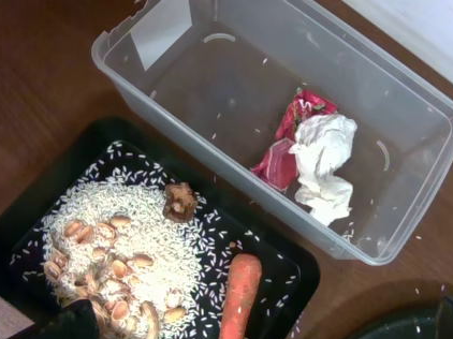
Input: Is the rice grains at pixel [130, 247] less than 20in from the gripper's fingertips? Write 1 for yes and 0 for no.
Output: 1
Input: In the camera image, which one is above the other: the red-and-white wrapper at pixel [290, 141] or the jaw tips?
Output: the red-and-white wrapper at pixel [290, 141]
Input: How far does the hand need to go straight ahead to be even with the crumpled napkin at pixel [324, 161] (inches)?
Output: about 11in
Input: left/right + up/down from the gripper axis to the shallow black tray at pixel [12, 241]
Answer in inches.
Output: left 10in, then down 5in
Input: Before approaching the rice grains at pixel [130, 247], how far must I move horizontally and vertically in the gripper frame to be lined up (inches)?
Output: left 5in, then down 5in
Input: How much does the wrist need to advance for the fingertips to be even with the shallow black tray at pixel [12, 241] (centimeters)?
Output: about 21cm
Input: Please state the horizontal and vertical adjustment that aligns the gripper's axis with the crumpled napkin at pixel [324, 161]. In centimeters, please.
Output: right 6cm, then down 7cm
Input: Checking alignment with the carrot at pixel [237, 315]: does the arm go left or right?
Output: left
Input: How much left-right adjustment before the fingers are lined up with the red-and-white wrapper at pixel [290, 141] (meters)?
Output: right 0.02m
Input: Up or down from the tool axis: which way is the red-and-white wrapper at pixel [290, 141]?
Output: down
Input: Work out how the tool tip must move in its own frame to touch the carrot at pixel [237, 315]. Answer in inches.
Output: left 1in, then down 7in, then forward 7in
